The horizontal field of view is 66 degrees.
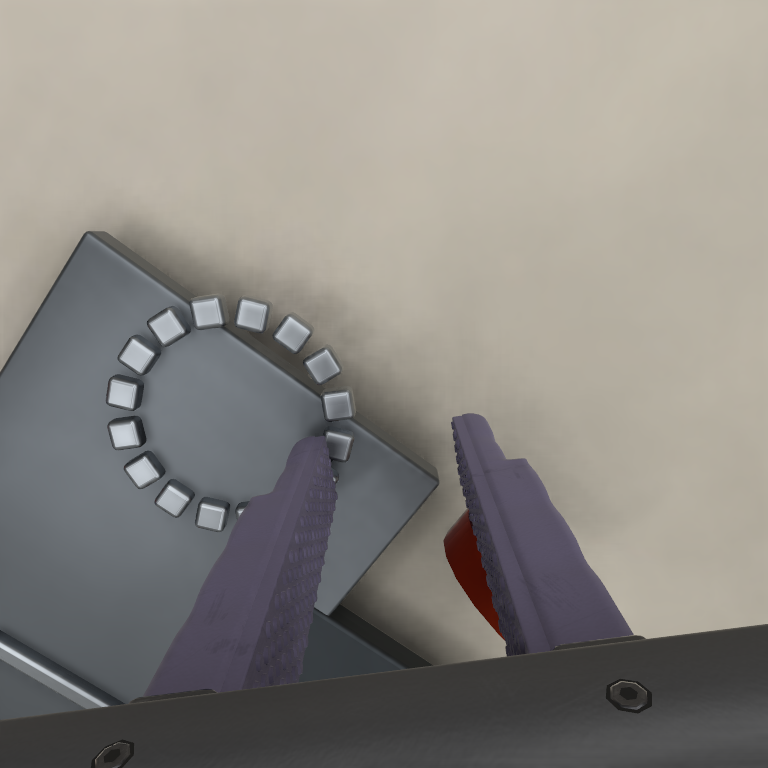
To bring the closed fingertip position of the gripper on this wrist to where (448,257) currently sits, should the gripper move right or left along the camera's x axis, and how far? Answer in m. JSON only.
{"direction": "right", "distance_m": 0.020}

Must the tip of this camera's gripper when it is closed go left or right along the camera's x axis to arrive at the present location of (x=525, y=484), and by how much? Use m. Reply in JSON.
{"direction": "right", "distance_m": 0.031}

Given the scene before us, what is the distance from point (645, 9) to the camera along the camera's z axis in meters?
0.196

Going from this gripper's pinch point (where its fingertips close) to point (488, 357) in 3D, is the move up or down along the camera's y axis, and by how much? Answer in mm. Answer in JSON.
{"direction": "up", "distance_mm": 36}

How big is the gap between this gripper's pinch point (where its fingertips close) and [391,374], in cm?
3.6

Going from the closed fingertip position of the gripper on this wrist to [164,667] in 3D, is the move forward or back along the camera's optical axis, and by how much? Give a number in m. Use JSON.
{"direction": "back", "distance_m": 0.109}

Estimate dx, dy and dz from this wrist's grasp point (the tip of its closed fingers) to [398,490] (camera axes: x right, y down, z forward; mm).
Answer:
(2, 13, 9)

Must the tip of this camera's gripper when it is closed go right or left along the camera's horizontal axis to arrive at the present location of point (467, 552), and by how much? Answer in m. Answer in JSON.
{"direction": "right", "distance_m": 0.021}

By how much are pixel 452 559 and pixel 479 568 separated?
1.2cm

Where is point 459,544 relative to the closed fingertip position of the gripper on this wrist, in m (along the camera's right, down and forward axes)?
(0.019, 0.022, -0.033)

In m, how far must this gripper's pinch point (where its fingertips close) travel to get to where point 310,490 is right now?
0.049

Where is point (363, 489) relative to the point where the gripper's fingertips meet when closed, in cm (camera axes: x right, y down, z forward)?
(-1.1, 1.3, 0.9)

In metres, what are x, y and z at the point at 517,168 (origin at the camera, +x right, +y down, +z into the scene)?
(0.047, -0.076, 0.209)

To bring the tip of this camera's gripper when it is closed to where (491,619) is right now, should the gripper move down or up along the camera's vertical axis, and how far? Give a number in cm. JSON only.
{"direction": "down", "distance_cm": 3.7}

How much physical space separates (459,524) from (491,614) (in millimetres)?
32

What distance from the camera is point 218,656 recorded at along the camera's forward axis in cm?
9.8

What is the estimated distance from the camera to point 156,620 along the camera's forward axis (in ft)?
0.753

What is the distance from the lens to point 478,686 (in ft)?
0.227

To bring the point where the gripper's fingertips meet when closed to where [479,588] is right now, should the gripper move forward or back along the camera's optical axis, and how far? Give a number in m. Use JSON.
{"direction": "back", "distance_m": 0.045}
